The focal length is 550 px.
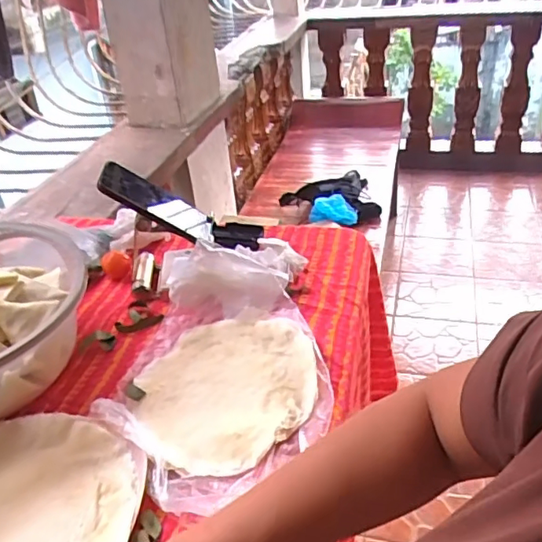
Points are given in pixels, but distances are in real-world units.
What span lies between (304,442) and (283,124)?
7.132 ft

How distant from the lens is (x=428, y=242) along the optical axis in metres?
2.408

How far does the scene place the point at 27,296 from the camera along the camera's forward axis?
2.059 feet

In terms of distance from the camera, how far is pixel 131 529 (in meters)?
0.461

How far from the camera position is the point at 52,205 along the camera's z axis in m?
1.104

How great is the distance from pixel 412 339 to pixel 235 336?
1.358 m

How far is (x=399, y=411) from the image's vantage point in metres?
0.383

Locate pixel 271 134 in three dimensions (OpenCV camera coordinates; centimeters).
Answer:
(0.2, -59.9, 242.5)

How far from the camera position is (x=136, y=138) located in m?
1.497

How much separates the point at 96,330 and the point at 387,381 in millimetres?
516

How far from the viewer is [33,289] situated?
0.630 meters

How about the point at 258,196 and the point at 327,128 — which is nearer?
the point at 258,196

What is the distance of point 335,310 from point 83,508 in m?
0.368

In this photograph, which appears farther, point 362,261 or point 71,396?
point 362,261

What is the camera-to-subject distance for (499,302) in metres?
1.940

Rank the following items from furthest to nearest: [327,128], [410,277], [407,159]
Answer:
[407,159] → [327,128] → [410,277]

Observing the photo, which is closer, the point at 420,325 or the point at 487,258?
the point at 420,325

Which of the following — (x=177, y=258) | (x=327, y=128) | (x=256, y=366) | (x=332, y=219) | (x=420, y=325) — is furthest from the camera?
(x=327, y=128)

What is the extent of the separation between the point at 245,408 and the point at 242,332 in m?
0.118

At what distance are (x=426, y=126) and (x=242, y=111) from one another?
1.071 m

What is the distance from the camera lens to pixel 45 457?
0.544m

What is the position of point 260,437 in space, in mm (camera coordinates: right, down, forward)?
(-10, 163, 541)

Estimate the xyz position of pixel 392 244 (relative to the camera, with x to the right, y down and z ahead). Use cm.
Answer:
(53.5, -11.6, 243.1)
